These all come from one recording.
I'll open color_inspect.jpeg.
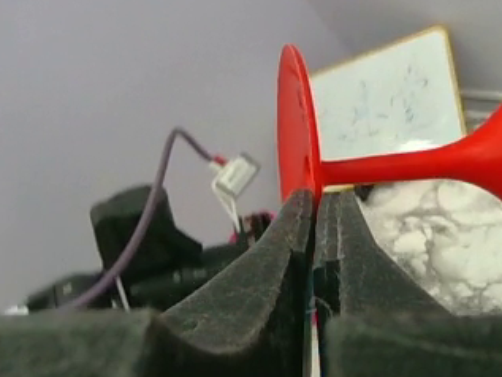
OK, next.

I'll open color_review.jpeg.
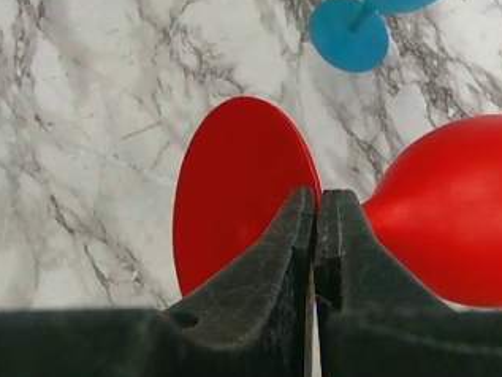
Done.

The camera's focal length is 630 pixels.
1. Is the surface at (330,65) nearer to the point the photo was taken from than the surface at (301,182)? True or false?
false
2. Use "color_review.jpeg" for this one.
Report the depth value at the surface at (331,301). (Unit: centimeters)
I'd estimate 8.7 centimeters.
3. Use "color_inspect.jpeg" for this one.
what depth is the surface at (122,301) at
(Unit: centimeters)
58.5 centimeters.
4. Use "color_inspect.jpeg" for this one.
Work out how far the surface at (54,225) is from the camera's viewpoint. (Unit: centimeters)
The surface at (54,225) sits about 93.4 centimeters away.
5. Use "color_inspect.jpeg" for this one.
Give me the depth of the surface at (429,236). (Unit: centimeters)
Roughly 84.7 centimeters from the viewpoint.
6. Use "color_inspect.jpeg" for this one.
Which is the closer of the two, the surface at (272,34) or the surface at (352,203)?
The surface at (352,203) is closest.
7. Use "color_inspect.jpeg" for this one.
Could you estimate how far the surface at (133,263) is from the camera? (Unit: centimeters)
Roughly 58.3 centimeters.
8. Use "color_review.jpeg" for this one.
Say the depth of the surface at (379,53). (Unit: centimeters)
Looks like 53.4 centimeters.
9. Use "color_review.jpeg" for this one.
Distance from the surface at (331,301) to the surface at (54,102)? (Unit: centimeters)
~41.8 centimeters
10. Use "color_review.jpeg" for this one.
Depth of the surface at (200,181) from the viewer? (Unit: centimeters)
I'd estimate 19.1 centimeters.
